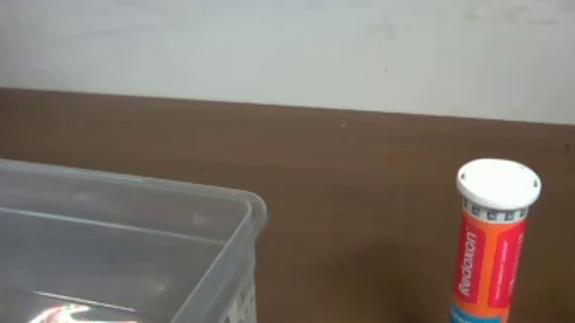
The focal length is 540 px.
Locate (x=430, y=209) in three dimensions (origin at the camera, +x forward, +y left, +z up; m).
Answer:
(0.436, -0.119, -0.040)

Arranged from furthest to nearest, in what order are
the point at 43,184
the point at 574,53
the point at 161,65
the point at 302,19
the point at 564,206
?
the point at 161,65 → the point at 302,19 → the point at 574,53 → the point at 564,206 → the point at 43,184

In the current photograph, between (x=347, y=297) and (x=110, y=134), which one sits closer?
(x=347, y=297)

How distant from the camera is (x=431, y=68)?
22.46 inches

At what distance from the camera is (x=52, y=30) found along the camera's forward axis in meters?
0.687

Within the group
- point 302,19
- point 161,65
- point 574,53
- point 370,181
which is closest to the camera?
point 370,181

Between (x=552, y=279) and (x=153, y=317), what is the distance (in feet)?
0.876

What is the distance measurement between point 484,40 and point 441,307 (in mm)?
318

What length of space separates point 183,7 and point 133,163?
195 millimetres

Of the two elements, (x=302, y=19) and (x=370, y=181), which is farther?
(x=302, y=19)

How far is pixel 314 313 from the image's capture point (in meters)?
0.344

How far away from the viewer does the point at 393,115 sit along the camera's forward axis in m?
0.606

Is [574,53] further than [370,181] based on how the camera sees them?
Yes

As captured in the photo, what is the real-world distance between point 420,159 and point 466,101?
0.114 m

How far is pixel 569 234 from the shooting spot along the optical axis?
391mm

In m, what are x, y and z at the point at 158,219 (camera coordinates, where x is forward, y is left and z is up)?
(0.313, 0.070, -0.032)

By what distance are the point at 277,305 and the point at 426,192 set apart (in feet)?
0.581

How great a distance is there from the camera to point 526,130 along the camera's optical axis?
55.2cm

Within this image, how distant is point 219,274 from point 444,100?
41.4 centimetres

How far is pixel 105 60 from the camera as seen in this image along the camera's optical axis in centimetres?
68.5

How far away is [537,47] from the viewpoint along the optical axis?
52.7 cm

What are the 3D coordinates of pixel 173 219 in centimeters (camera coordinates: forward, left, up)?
(30.9, 6.1, -3.2)

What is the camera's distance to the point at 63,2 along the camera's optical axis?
2.178ft
